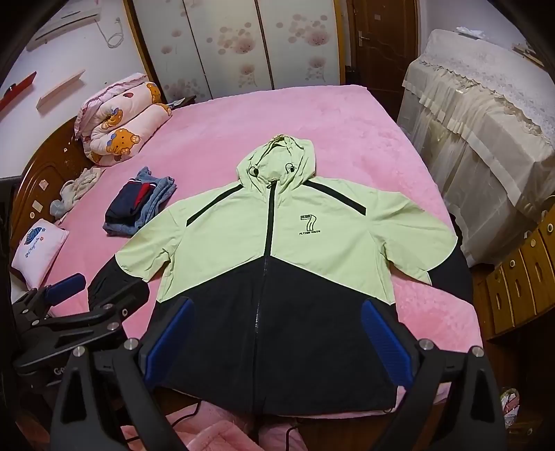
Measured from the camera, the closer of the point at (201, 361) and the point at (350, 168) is the point at (201, 361).
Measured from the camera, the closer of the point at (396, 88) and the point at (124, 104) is the point at (124, 104).
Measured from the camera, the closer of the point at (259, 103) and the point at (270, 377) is the point at (270, 377).
